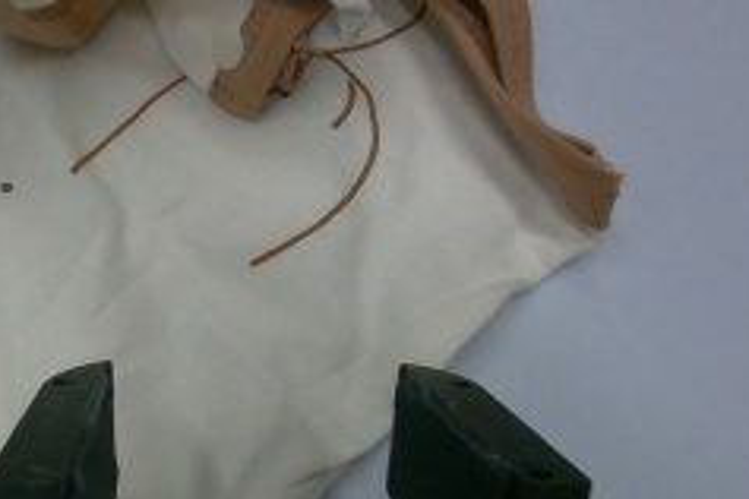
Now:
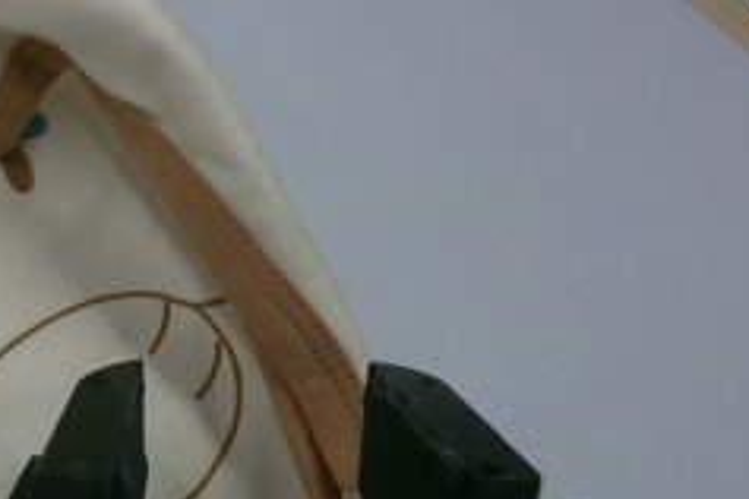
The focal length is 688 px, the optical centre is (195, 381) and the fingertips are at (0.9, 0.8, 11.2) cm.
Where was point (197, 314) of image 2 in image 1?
[328, 63]
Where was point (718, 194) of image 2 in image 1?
out of view
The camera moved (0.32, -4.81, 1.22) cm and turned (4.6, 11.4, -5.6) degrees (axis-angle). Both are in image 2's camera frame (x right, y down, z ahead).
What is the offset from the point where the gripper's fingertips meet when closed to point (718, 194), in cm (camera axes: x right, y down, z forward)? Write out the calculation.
In image 1: out of view, so can't triangulate
Depth: about 22.6 cm
Right of the camera: about 17.4 cm
Down from the camera: about -6.2 cm
Offset = (right, down, depth) - fingertips = (17.4, -6.2, 22.6) - (0.9, 0.8, 11.2) = (16.5, -7.0, 11.4) cm
Between the fingers? no
